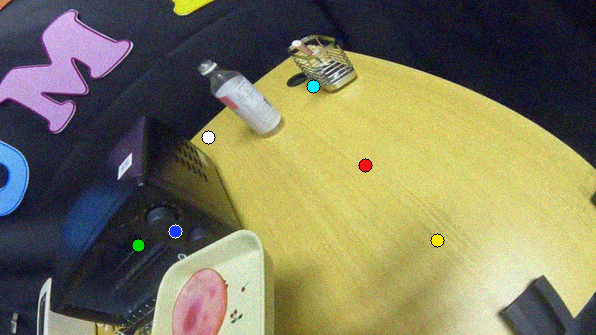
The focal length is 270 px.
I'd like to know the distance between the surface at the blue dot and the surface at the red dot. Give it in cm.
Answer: about 26.1 cm
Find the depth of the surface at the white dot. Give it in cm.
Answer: about 66.5 cm
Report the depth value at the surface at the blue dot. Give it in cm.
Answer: about 29.7 cm
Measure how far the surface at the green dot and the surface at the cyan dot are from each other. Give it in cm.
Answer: about 46.8 cm
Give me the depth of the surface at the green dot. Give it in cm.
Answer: about 28.3 cm
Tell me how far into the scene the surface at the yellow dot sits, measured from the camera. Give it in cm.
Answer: about 25.4 cm
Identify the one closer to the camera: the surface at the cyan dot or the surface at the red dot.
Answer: the surface at the red dot
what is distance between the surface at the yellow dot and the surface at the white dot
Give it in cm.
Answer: about 57.8 cm
